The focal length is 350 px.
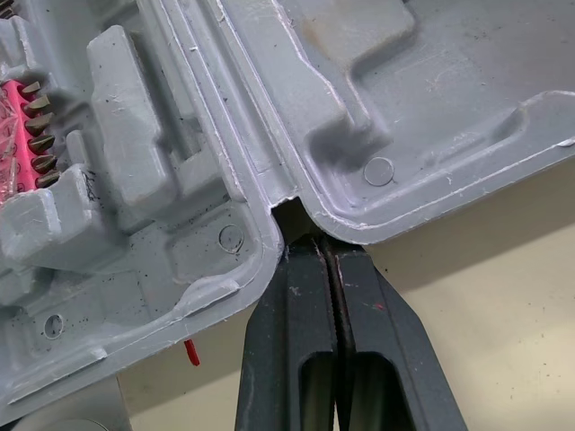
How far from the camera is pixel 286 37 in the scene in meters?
0.099

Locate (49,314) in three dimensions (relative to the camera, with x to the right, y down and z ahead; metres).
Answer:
(-0.082, 0.034, 0.119)

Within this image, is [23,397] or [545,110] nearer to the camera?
[545,110]

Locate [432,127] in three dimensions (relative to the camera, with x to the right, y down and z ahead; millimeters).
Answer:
(38, -23, 91)

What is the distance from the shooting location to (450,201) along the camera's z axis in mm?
76

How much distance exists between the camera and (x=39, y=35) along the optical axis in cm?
13.8

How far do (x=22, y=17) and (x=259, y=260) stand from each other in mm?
149

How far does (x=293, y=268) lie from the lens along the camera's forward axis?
0.257 ft

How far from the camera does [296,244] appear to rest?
88 mm

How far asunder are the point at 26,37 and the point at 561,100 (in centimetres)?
17.5

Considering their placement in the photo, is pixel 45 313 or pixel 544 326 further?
pixel 45 313

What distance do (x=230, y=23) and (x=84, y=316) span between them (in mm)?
105

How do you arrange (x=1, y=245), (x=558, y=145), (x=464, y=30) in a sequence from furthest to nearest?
(x=1, y=245) > (x=464, y=30) > (x=558, y=145)

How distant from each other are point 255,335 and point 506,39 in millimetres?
98

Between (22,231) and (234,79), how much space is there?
0.277ft

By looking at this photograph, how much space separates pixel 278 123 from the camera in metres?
0.094

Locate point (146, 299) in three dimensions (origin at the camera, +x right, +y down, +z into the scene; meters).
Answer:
(-0.044, 0.026, 0.108)

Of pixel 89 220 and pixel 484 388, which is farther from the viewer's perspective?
pixel 89 220

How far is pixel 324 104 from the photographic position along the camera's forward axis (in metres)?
0.093

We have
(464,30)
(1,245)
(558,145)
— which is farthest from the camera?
(1,245)

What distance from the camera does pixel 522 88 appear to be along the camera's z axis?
0.088 meters

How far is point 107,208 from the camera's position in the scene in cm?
11.3

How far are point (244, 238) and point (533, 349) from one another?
0.078 meters
